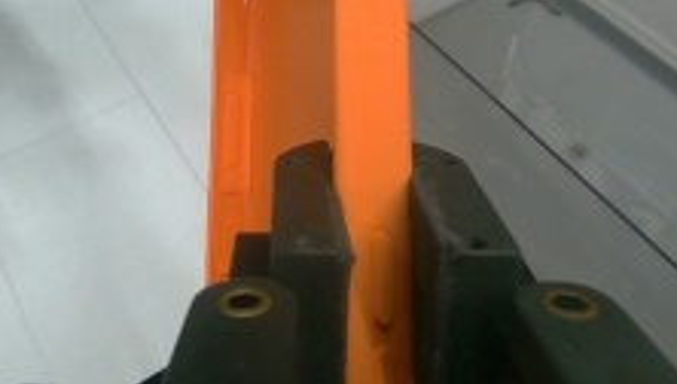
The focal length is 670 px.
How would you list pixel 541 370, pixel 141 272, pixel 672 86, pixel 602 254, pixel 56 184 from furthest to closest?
pixel 672 86 > pixel 56 184 > pixel 141 272 > pixel 602 254 > pixel 541 370

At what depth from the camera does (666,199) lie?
0.30 metres

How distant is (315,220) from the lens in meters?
0.08

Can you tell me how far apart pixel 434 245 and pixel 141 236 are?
0.23 meters

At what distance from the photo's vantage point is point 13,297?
0.27m

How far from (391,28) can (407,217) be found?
0.03 meters

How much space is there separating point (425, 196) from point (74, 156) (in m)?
0.26

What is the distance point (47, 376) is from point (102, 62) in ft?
0.55

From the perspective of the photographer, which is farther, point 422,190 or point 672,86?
point 672,86

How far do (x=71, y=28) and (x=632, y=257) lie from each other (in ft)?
1.01

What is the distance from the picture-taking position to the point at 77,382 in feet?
0.83

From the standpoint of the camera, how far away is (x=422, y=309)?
0.09 m

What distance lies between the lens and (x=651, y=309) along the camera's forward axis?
19.1 centimetres

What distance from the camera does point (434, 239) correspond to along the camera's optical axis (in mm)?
80

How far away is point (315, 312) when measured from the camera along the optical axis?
0.08 m

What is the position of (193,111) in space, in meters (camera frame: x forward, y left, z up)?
(0.329, 0.073, 0.041)

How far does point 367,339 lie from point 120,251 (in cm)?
22.1

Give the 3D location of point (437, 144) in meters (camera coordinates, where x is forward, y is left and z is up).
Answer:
(0.251, -0.037, 0.018)

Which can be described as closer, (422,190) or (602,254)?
(422,190)

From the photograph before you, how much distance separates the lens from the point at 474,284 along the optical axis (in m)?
0.08

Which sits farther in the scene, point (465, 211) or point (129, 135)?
point (129, 135)

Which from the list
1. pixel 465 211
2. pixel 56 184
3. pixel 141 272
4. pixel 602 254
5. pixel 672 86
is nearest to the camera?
pixel 465 211

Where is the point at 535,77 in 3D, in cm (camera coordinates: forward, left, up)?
(34.4, -10.0, 5.9)
